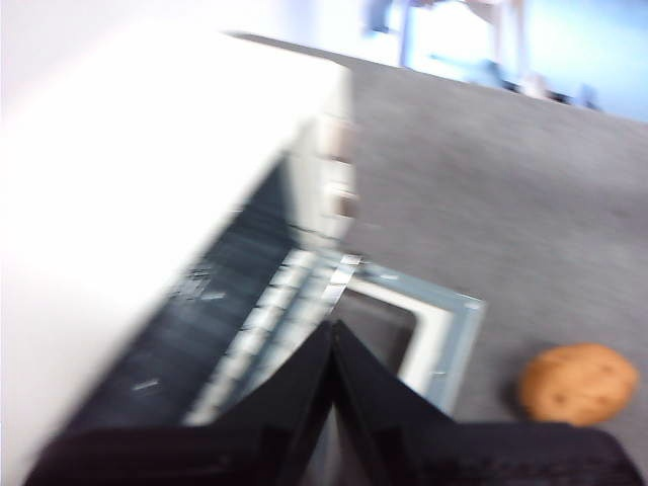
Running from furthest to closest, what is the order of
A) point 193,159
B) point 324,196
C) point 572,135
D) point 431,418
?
point 572,135, point 324,196, point 193,159, point 431,418

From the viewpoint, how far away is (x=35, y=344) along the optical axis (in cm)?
22.0

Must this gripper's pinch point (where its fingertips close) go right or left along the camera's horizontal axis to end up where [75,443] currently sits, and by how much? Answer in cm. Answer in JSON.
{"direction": "left", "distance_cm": 3.2}

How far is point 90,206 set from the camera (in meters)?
0.274

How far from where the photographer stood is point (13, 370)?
21.2 centimetres

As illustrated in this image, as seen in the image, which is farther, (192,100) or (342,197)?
(342,197)

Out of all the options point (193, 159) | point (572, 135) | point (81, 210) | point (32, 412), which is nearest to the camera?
point (32, 412)

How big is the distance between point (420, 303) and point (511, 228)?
0.177m

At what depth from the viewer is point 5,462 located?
190 millimetres

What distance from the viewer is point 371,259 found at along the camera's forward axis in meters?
0.503

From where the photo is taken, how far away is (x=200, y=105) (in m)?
0.333

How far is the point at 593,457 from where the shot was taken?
5.2 centimetres

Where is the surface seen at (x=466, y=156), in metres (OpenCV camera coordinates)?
(0.176, -0.114, 0.603)

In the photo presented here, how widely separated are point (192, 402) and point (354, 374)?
12.55 inches

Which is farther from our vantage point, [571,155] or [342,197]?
[571,155]

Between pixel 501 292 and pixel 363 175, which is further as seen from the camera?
pixel 363 175

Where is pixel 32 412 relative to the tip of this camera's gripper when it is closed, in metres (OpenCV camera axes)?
(-0.131, 0.044, 0.078)

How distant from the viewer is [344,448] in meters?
0.107

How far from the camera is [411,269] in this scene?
49.3 centimetres

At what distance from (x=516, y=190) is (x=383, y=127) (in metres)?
0.202

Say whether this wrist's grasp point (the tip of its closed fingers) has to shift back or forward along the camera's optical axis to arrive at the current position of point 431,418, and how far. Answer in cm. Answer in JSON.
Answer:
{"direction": "back", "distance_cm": 4.4}

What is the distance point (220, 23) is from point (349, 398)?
2.787 feet

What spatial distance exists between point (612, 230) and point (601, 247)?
3.2 cm

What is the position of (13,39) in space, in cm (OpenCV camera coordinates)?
(-34.7, -22.2, 49.9)

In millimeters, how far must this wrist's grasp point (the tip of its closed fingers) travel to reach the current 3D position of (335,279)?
312

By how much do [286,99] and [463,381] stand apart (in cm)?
28.6

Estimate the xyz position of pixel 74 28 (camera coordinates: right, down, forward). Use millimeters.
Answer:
(-312, -261, 560)
